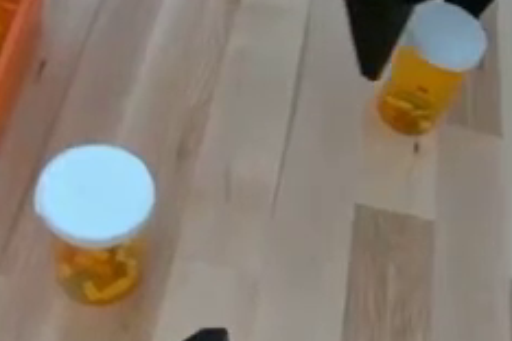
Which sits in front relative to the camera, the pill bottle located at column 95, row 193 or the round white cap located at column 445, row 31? The pill bottle
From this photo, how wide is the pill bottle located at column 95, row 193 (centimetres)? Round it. 4 centimetres
